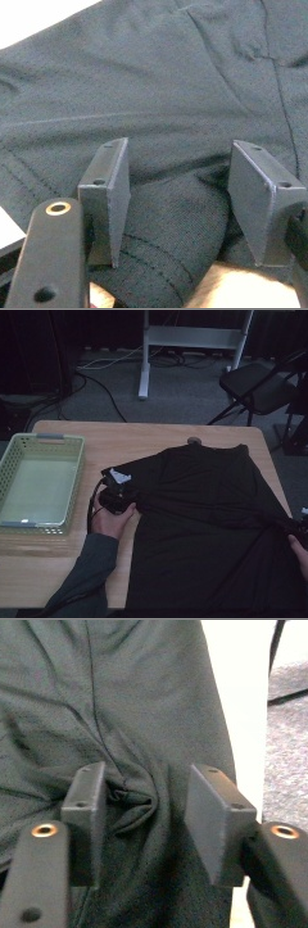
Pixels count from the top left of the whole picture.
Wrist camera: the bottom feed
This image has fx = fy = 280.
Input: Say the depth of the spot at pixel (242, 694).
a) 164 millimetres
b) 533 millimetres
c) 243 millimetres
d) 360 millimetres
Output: a)
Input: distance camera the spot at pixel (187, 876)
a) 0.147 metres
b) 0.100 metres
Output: b)
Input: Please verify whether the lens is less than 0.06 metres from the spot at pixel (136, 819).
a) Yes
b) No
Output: b)
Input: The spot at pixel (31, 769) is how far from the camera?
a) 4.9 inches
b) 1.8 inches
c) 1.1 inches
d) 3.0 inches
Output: a)
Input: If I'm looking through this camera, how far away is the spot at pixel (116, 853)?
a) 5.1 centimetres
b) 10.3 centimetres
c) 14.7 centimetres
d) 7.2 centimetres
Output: b)
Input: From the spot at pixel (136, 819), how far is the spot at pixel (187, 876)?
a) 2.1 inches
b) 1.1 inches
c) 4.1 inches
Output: b)
